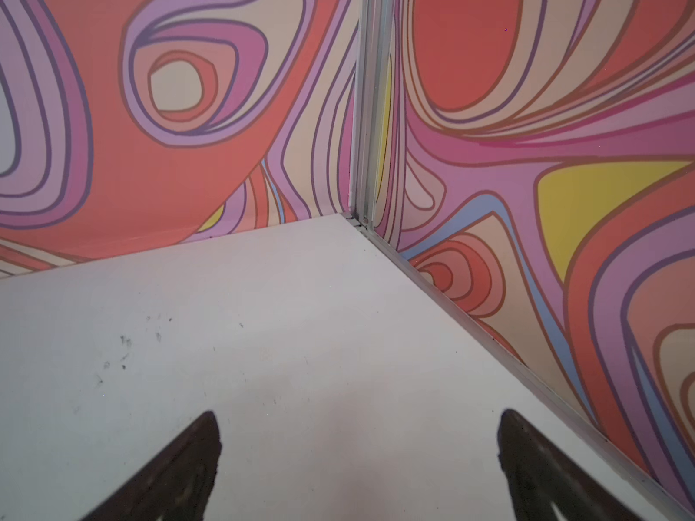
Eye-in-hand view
Prompt: does the camera sit more than 160 mm from the spot at pixel x=499, y=215
Answer yes or no.
Response: yes

Prompt: Camera distance of the spot at pixel x=402, y=181?
Response: about 447 mm

Prompt: I want to know how far the spot at pixel x=140, y=470 is from the camera.
Response: about 71 mm

Prompt: Which is nearer to us in this shot, the spot at pixel x=90, y=177 or the spot at pixel x=503, y=132?
Response: the spot at pixel x=503, y=132

Prompt: Distance of the spot at pixel x=140, y=470 relative to the spot at pixel x=503, y=132?
Response: about 338 mm

Prompt: For this image, is the camera closer to the spot at pixel x=177, y=377 or not, when compared with the spot at pixel x=237, y=445? Answer yes or no.
Response: no

